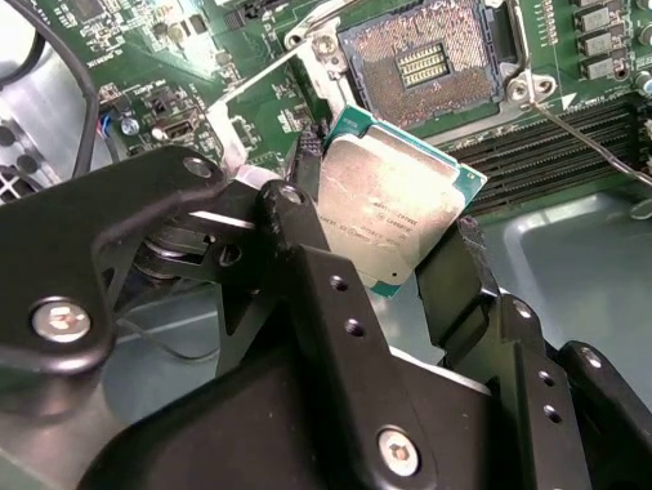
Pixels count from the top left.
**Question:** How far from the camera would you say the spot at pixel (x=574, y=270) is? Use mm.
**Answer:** 223 millimetres.

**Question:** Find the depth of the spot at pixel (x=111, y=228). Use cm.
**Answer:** 8.2 centimetres.

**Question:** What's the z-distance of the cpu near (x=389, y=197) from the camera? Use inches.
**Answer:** 5.6 inches.

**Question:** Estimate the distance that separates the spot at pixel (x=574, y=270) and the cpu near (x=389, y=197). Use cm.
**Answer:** 12.4 centimetres.

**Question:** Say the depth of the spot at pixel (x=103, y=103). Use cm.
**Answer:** 23.2 centimetres.

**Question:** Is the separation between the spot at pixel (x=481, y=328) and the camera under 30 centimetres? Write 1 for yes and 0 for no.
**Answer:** 1

